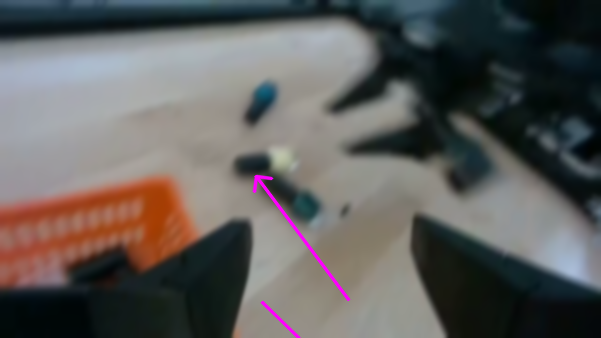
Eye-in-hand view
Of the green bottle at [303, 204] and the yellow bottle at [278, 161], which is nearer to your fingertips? The green bottle.
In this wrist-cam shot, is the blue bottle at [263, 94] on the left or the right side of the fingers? Left.
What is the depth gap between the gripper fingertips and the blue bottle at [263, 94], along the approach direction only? Approximately 9.3 inches.
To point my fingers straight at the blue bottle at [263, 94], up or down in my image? Up.
